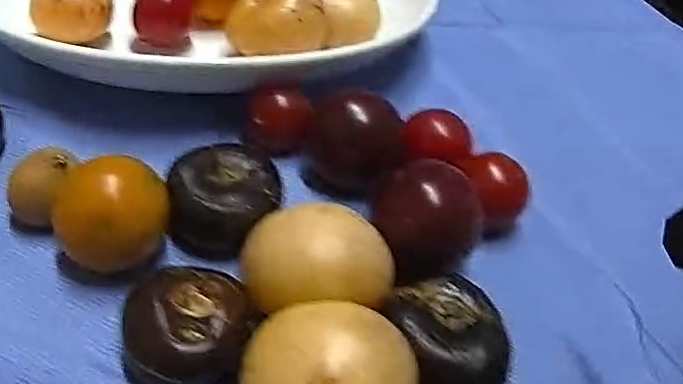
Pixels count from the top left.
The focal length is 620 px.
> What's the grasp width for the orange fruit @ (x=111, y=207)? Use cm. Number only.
3.7
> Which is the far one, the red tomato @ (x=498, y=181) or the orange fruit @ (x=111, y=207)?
red tomato
